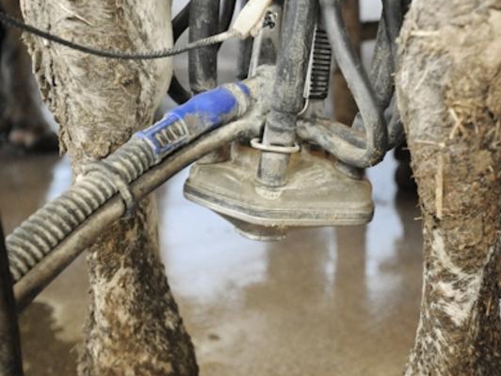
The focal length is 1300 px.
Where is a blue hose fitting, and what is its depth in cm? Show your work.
Pixel: (196, 118)
Opposite edges: (149, 143), (250, 89)
Apparent span = √((250 − 149)² + (143 − 89)²) = 115 px
Physical span ≈ 8.5 cm
Distance from the camera = focal length × physical span ÷ apparent span = 1300 × 8.5 ÷ 115 = 96.1 cm
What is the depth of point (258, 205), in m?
0.990
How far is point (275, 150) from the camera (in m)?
0.996
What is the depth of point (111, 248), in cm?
108.9
